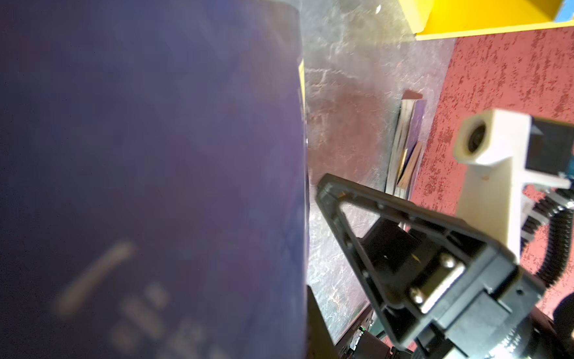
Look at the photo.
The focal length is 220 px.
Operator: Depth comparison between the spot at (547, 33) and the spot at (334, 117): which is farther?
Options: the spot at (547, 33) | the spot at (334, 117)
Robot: the spot at (547, 33)
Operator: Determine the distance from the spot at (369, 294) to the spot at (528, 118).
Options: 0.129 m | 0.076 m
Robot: 0.129 m
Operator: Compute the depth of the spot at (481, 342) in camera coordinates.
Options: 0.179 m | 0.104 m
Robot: 0.104 m
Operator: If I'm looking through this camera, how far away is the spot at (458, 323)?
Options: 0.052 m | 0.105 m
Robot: 0.105 m
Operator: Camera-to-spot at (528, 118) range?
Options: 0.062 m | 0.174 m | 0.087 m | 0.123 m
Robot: 0.123 m
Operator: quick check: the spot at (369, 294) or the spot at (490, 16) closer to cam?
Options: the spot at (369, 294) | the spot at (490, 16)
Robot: the spot at (369, 294)
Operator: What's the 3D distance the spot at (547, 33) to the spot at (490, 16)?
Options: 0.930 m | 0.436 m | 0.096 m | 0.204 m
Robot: 0.436 m
